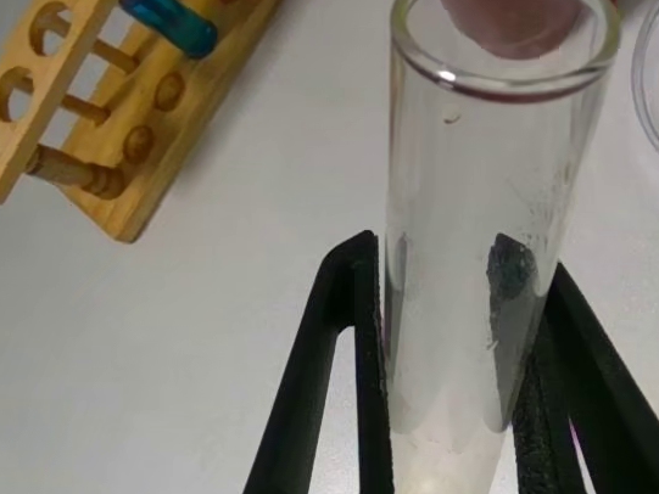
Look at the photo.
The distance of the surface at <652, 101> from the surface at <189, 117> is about 20.7 centimeters.
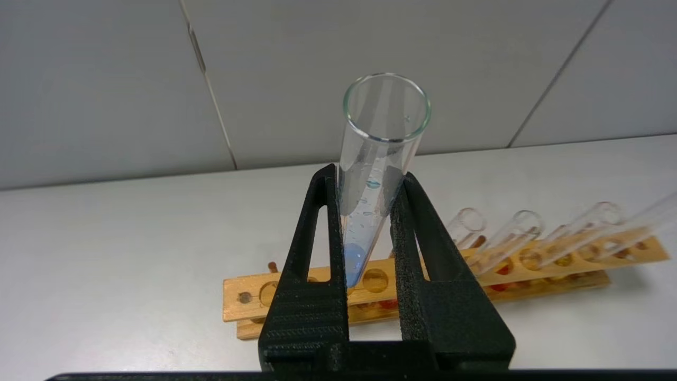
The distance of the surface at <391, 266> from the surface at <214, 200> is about 26.0 centimeters.
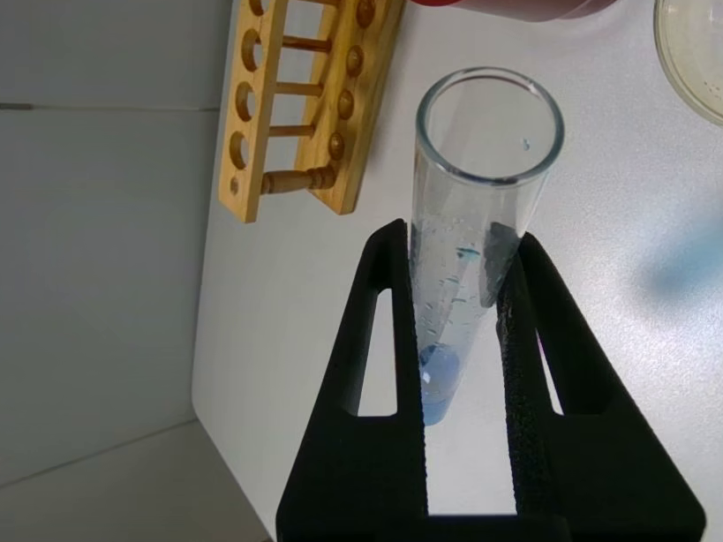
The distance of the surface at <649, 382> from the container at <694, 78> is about 13.8 centimeters.
